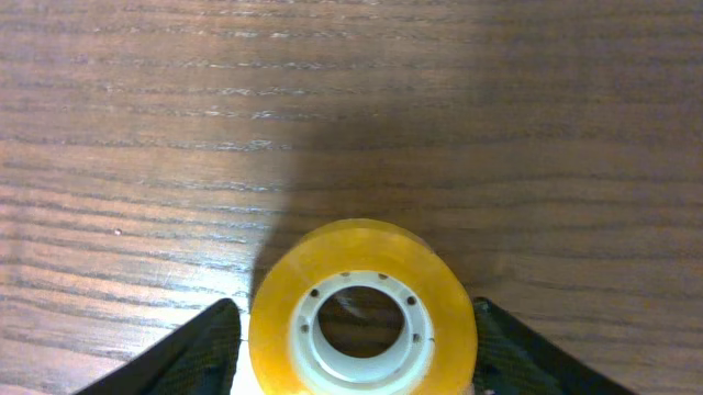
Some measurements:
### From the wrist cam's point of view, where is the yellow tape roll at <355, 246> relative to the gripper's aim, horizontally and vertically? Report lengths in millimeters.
2 to the right / 26 up

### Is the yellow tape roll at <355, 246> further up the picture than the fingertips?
yes

